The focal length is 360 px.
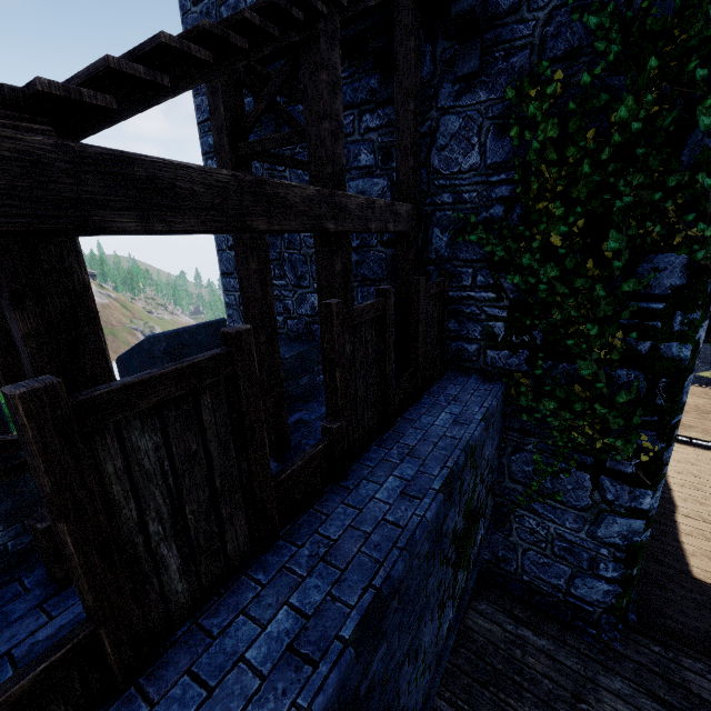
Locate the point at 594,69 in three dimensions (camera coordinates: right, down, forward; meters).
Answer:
(2.64, -3.16, 3.92)

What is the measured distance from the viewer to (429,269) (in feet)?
19.4

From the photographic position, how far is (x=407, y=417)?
4586 millimetres

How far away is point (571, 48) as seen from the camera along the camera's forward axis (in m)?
4.11

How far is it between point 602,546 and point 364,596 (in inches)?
197

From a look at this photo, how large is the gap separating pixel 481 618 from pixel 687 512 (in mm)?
5979

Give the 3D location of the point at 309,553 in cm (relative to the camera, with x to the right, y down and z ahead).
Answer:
(-34, 148, 264)

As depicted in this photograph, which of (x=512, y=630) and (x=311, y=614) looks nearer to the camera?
(x=311, y=614)

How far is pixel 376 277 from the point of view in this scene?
6.59m

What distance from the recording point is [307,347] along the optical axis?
7672 mm

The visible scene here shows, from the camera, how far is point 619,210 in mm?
4148

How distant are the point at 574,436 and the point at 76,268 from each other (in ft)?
19.2

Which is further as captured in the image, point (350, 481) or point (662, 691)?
point (662, 691)

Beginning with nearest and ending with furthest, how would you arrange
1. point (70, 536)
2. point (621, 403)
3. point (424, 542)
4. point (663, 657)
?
point (70, 536), point (424, 542), point (621, 403), point (663, 657)

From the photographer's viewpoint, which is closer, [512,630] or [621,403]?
[621,403]

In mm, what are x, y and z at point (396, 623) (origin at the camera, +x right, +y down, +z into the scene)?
(299, 1978, 2621)

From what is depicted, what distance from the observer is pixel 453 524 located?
12.4ft

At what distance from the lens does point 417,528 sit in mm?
2854

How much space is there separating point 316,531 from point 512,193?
4.83 metres

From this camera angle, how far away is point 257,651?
2.03 metres

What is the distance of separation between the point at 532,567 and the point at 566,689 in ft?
5.17

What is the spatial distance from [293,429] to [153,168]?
16.9 ft

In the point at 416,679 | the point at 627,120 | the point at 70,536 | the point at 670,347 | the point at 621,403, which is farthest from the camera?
the point at 621,403
